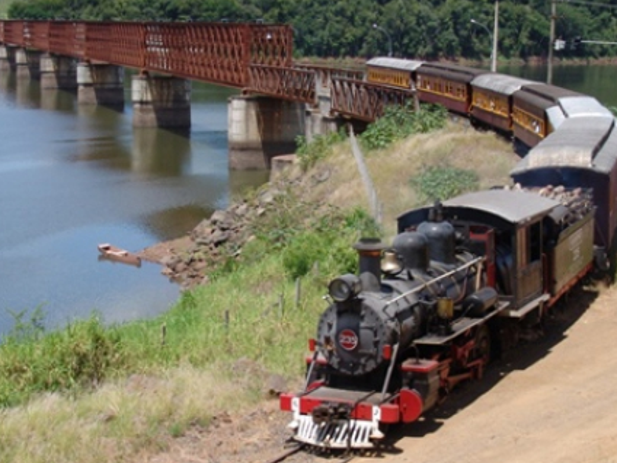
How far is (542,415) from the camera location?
14.7 metres

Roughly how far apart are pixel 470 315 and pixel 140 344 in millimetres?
6092

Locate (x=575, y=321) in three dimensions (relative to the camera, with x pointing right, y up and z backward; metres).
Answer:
(5.00, -1.67, -19.79)

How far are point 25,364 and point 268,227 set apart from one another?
54.4ft

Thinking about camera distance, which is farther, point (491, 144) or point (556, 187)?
point (491, 144)

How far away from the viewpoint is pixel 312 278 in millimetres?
22048

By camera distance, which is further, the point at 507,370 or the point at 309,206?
the point at 309,206

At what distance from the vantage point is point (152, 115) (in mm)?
76120

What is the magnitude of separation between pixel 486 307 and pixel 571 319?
480 centimetres

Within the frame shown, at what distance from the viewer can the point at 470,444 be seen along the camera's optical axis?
13693 mm

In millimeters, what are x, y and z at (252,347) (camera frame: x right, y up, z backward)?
(-959, -1975, -17961)

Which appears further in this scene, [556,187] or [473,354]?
[556,187]

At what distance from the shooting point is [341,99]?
51.4 metres

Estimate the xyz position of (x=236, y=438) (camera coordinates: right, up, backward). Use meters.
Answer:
(-0.97, -2.79, -14.19)

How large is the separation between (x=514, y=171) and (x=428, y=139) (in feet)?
50.6

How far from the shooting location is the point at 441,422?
14551 mm

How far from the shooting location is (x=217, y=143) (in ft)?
232

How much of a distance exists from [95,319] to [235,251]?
14872mm

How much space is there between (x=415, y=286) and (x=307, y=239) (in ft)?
35.7

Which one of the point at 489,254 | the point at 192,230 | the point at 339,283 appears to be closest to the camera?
the point at 339,283

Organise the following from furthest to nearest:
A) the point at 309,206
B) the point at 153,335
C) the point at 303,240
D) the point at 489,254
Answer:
1. the point at 309,206
2. the point at 303,240
3. the point at 153,335
4. the point at 489,254

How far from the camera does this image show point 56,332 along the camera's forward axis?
18416mm

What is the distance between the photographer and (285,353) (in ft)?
57.2
